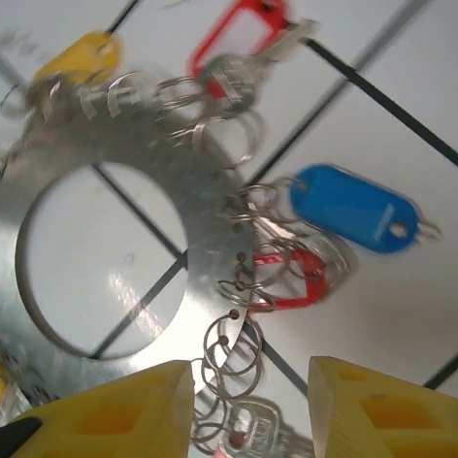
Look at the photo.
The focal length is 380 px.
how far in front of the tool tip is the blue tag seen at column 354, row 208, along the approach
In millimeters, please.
64 millimeters
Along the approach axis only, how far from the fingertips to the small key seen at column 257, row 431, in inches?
1.3 inches
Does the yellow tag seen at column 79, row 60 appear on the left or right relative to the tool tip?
Left
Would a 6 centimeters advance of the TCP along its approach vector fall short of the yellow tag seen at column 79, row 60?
Yes
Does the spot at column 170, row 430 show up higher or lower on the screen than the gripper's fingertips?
Lower
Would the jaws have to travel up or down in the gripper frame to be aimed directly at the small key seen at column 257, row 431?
Down
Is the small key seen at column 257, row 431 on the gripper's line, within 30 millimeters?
No
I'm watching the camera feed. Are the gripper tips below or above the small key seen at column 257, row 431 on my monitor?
Above
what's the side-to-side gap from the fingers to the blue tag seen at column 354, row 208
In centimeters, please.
Right: 3.9 centimeters
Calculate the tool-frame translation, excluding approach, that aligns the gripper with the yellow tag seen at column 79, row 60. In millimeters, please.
Left: 79 millimeters, then up: 67 millimeters
